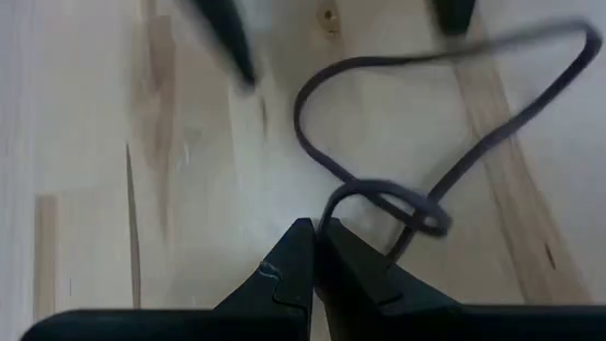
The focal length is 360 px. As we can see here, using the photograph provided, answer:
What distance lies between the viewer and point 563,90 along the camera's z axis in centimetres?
10.8

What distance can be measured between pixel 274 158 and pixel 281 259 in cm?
5.1

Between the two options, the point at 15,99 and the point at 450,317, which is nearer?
the point at 450,317

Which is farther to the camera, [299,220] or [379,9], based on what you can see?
[379,9]

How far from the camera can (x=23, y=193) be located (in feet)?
0.455

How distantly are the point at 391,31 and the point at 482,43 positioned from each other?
0.029 m

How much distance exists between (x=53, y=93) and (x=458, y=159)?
160 millimetres

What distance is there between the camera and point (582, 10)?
0.112 meters

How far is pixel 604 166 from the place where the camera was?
10.2 centimetres

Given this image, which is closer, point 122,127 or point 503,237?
point 503,237

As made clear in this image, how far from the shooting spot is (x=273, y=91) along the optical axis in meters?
0.126

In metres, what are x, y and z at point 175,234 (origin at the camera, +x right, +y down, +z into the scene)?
(-0.045, 0.022, 0.122)

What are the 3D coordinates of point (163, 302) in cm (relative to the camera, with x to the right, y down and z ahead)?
(-4.7, 4.5, 11.8)

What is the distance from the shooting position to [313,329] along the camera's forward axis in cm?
10.8

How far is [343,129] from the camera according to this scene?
0.389 ft

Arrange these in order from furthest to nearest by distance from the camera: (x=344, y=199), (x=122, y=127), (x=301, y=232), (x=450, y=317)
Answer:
(x=122, y=127) > (x=344, y=199) > (x=301, y=232) > (x=450, y=317)

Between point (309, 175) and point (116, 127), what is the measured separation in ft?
0.260

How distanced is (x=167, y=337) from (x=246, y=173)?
3.56 inches

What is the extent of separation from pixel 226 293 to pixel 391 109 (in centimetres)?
8.0

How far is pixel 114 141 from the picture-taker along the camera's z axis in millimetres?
135

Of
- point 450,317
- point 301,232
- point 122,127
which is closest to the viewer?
point 450,317

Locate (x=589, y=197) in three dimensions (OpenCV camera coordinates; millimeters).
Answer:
(79, 8, 101)

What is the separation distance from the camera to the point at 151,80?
0.137 m
